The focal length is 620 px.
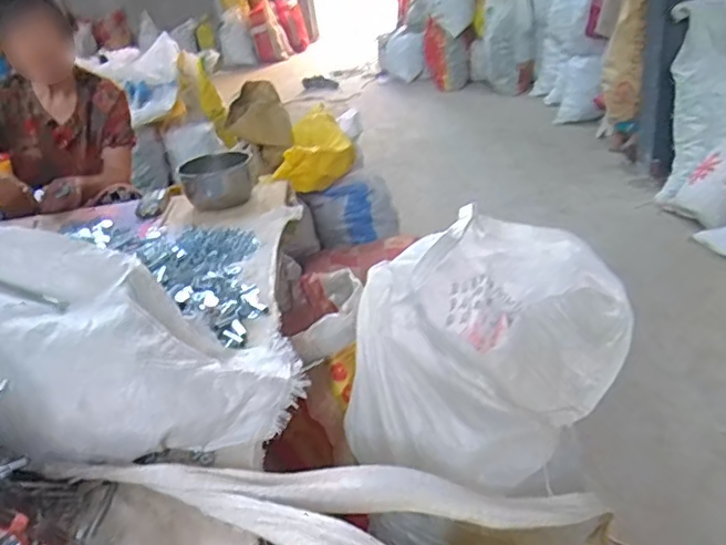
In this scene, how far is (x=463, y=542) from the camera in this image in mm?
829

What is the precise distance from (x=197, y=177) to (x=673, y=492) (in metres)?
1.064

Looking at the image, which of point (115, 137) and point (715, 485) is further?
point (115, 137)

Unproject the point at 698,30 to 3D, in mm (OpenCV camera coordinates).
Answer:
(917, -660, 1701)

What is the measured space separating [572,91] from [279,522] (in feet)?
7.915

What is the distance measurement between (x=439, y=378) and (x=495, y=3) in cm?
231.3

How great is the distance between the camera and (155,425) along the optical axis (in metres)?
0.623

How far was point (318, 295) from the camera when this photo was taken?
3.745 feet

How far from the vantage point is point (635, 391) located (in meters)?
1.303

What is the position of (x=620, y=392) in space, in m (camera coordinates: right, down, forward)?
(0.537, 0.251, 1.301)

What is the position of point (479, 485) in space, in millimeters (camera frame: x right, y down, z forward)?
(149, 272, 795)

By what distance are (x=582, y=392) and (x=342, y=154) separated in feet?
3.140

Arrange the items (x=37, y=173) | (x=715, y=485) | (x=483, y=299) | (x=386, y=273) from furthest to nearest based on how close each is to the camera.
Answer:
1. (x=37, y=173)
2. (x=715, y=485)
3. (x=483, y=299)
4. (x=386, y=273)

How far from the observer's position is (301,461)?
3.616 ft

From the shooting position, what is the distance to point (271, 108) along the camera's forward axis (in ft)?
5.818

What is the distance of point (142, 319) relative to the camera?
66.1cm

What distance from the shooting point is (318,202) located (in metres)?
1.668

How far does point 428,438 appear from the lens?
806 mm

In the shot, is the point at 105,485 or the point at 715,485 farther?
the point at 715,485

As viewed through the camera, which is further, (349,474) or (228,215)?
(228,215)

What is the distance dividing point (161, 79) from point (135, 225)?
1480 mm

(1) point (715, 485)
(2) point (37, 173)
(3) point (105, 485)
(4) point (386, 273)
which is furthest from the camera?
(2) point (37, 173)

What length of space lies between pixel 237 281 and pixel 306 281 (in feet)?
0.647
